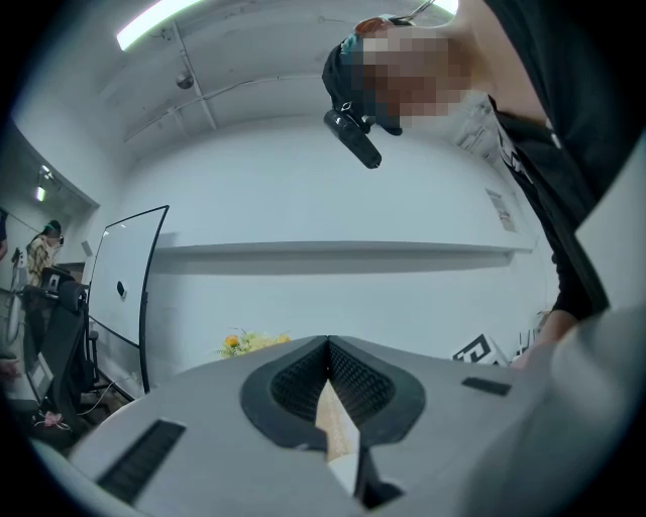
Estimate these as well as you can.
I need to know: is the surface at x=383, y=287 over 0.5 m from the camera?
yes

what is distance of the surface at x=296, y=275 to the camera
about 0.927 m

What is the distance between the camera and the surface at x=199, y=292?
about 0.865 m

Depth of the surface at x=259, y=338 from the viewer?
about 0.320 m

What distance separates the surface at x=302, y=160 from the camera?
about 1.053 m

